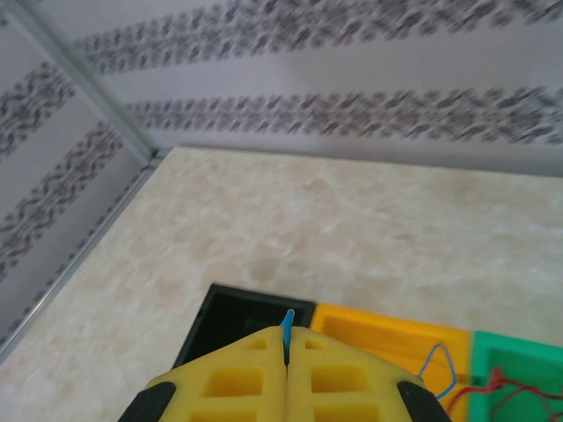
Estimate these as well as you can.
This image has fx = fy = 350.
How distant is the spot at pixel (x=47, y=179) from the spot at pixel (x=98, y=373)? (Unit: cm)
38.1
Looking at this photo, is the spot at pixel (x=47, y=179) or the spot at pixel (x=474, y=47) farther from where the picture was taken?
spot at pixel (x=47, y=179)
How far does the camera sit from the spot at pixel (x=214, y=18)? (Unit: cm)
43.0
How much is the distance from the spot at pixel (x=535, y=326) to the spot at pixel (x=214, y=18)? (Unit: cm)
47.9
